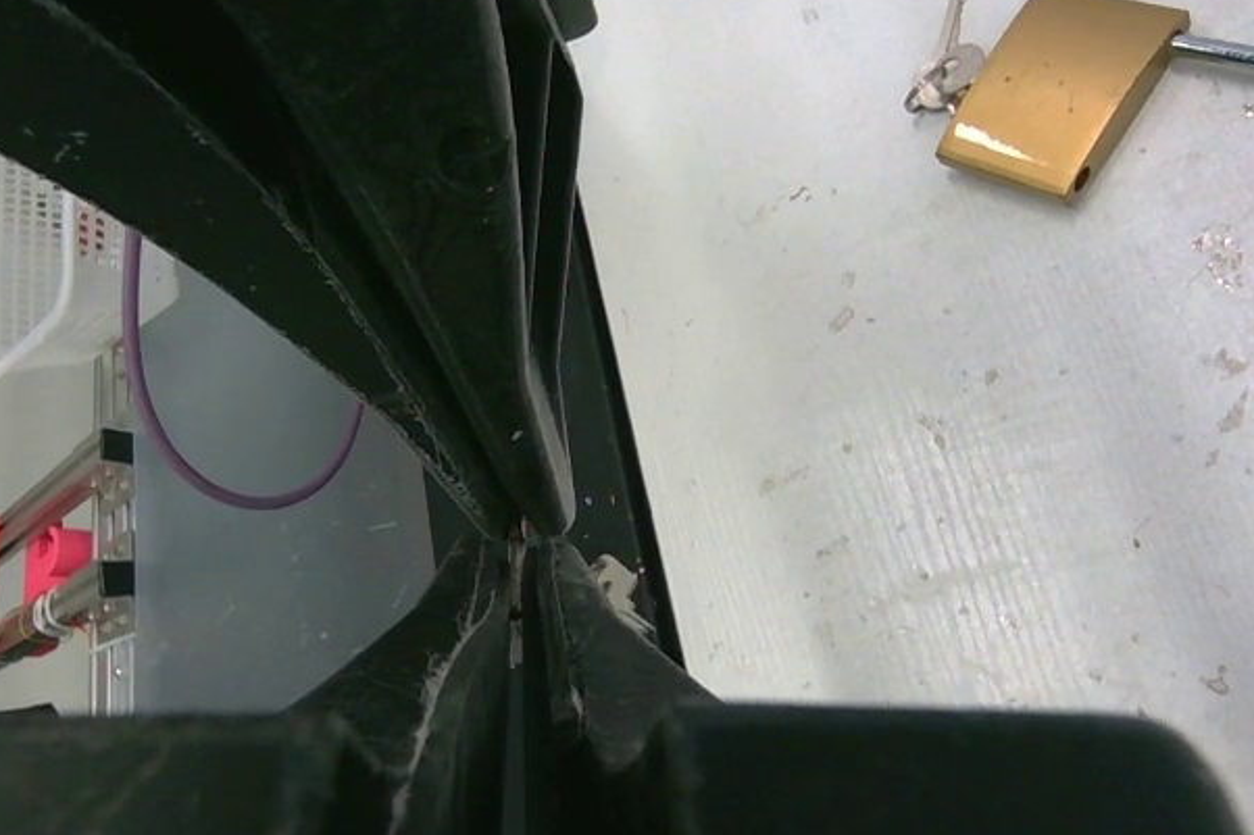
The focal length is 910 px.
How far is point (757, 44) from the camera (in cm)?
41.3
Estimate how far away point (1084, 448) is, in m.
0.296
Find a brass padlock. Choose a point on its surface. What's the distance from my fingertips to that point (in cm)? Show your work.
Where the fingertips would meet: pixel (514, 561), depth ≈ 14.9 cm
Brass padlock: pixel (1063, 88), depth ≈ 30.3 cm
Forward = object depth − fingertip depth = 30.3 − 14.9 = 15.4 cm
Right of the fingertips ≈ 18.2 cm
Down from the fingertips ≈ -14.1 cm
Distance = √(forward² + right² + down²) = √(15.4² + 18.2² + (-14.1)²) = 27.7 cm
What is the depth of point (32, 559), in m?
0.871
